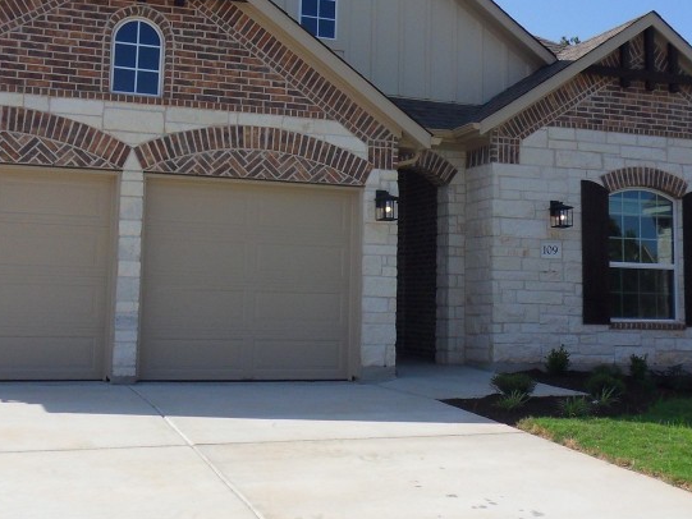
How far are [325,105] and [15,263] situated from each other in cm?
418

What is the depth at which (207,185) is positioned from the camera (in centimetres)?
1183

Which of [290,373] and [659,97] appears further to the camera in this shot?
[659,97]

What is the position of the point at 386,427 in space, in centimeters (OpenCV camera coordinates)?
(37, 154, 908)

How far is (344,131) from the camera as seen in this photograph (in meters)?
12.2

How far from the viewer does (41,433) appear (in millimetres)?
8171

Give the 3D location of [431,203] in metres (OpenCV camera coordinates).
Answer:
(1.30, -0.85, 14.84)

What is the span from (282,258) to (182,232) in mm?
1281

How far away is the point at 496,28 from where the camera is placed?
15622mm

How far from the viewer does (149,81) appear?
1148cm

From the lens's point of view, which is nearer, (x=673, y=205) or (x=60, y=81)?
(x=60, y=81)

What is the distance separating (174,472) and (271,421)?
2.28 meters

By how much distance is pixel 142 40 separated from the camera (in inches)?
452

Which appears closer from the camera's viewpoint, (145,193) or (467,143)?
(145,193)

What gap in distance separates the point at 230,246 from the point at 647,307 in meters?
6.37

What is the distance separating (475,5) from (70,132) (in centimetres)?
728

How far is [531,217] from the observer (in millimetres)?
13637

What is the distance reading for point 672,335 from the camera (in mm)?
14263

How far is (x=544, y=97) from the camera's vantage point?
13741 millimetres

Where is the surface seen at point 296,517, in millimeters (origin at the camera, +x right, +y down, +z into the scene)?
(-307, 1568, 6061)

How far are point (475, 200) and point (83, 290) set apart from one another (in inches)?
225
